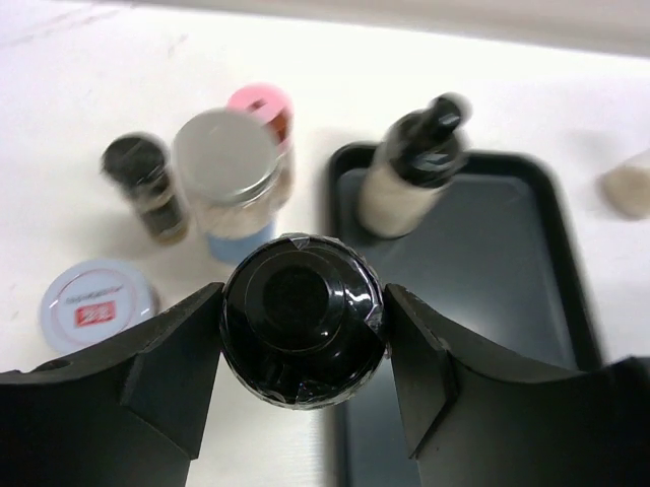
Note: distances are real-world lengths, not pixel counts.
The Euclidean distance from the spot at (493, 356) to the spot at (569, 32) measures twenty-five inches.
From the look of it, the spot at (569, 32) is twenty-one inches from the camera.
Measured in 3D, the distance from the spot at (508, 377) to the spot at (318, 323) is three inches.
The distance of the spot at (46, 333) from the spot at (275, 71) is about fourteen inches.
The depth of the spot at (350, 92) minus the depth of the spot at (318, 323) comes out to twelve inches.
